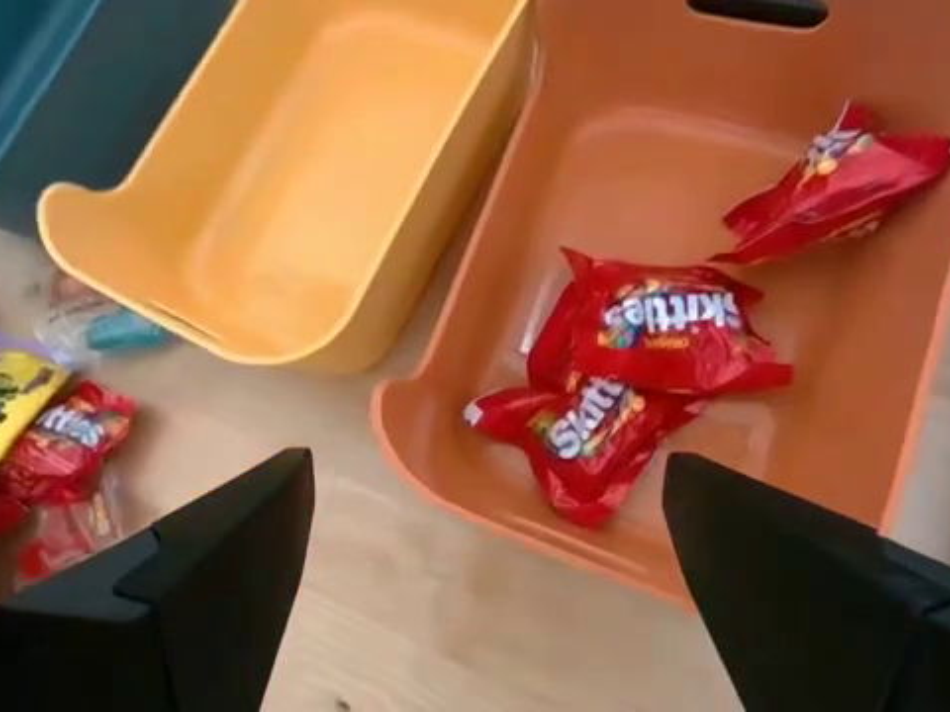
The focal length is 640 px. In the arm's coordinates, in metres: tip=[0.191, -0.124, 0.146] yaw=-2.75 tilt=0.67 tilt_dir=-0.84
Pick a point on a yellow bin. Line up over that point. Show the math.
Yellow bin: pixel (323, 188)
Going straight down, the gripper lands at: (557, 506)
Offset right in the picture ≈ -0.106 m
Offset up in the picture ≈ 0.152 m
Picture right, in the arm's axes = (cos(yaw), sin(yaw)) = (cos(-2.75), sin(-2.75)) = (-0.924, -0.382)
Picture up, in the arm's axes = (-sin(yaw), cos(yaw)) = (0.382, -0.924)
Move = offset right × picture right + offset up × picture up = -0.106 × (-0.924, -0.382) + 0.152 × (0.382, -0.924) = (0.156, -0.100) m
New position = tip + move = (0.191, -0.124) + (0.156, -0.100) = (0.347, -0.224) m
Length of the move = √(0.156² + (-0.100)²) = 0.185 m
Lined up before moving (within 0.02 m)? 0.185 ≥ 0.02, so no
